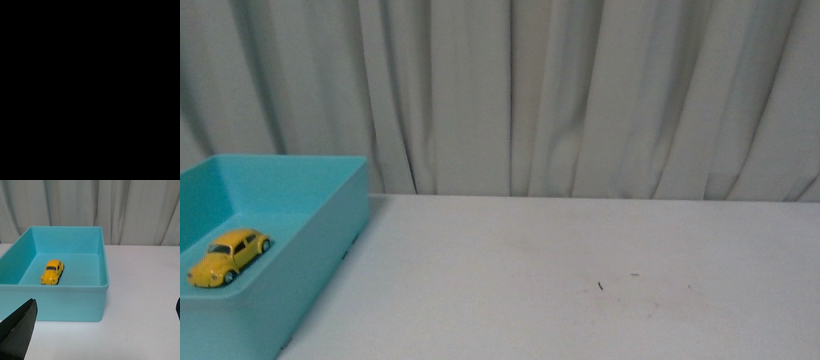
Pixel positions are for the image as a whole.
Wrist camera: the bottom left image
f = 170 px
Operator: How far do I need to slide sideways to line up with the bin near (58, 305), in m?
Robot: 0.067 m to the left.
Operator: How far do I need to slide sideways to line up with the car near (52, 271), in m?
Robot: 0.103 m to the left.
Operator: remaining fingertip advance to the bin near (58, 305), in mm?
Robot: Around 178 mm.
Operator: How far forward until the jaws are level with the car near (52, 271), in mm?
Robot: Around 310 mm.
